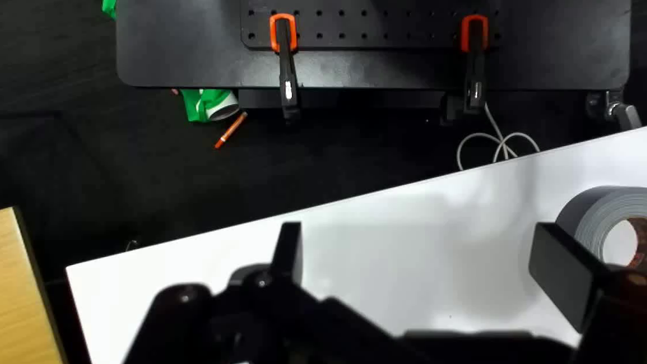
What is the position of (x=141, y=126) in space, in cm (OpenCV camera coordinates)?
(-52.3, -16.1, 124.7)

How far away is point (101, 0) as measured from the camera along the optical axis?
4.050 feet

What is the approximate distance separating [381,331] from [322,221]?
0.433 metres

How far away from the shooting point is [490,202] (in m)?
0.522

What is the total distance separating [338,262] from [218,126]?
2.750 feet

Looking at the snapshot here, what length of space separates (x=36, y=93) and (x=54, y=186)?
27.0 centimetres

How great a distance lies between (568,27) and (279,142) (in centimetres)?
86.1

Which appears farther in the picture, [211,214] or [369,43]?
[211,214]

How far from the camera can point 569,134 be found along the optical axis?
126.6 centimetres

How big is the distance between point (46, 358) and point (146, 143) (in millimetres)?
820

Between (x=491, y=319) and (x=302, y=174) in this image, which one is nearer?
(x=491, y=319)

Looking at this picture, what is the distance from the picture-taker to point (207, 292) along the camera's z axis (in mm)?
110

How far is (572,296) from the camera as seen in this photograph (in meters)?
0.130

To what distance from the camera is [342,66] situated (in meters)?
0.504

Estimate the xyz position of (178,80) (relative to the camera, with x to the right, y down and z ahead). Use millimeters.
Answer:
(-168, -118, 501)

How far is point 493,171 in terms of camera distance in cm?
52.1

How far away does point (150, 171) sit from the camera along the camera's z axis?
1252mm

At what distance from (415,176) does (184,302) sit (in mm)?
1193

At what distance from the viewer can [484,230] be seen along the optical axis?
0.523 metres

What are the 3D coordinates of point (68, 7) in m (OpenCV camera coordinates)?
(-0.720, -0.495, 1.237)

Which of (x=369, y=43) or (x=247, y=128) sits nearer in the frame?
(x=369, y=43)
